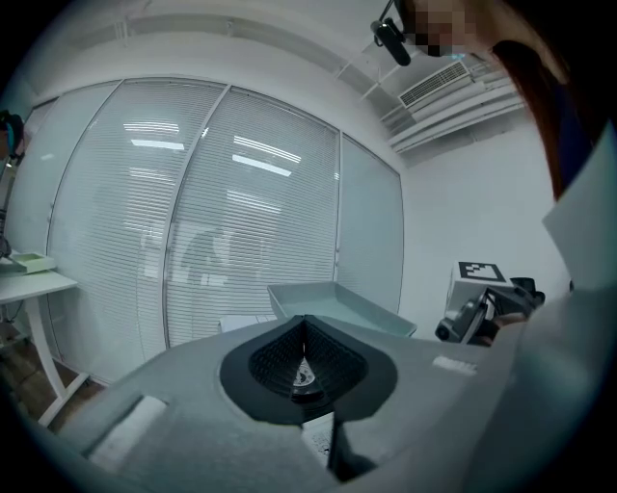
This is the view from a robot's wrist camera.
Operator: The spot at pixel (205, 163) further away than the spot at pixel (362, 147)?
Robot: No
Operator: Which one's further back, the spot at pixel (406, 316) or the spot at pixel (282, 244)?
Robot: spot at pixel (406, 316)
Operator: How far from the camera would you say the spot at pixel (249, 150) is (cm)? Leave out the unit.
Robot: 81.8
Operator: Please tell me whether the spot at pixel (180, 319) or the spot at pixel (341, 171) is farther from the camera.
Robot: spot at pixel (341, 171)
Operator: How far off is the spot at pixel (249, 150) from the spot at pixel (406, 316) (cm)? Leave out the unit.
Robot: 223.7
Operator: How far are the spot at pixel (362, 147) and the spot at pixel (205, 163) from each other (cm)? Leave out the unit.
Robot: 146.2
